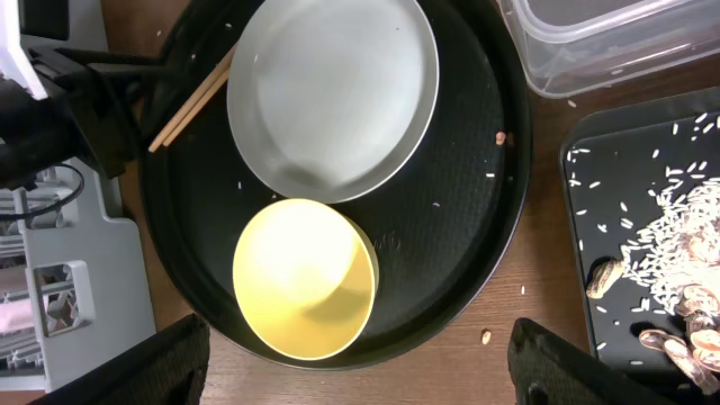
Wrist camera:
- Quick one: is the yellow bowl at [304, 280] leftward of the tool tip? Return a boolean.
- True
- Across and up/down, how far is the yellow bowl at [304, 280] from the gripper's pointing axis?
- 4.6 centimetres to the left, then 12.0 centimetres down.
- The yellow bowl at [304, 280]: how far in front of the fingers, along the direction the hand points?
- 18.3 centimetres.
